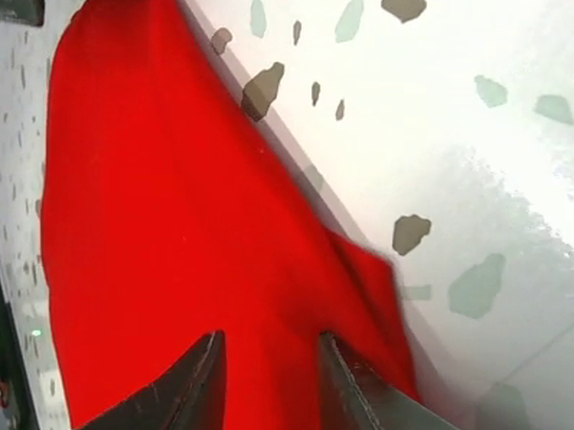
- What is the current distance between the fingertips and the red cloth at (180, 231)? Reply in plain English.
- approx 3.1 inches
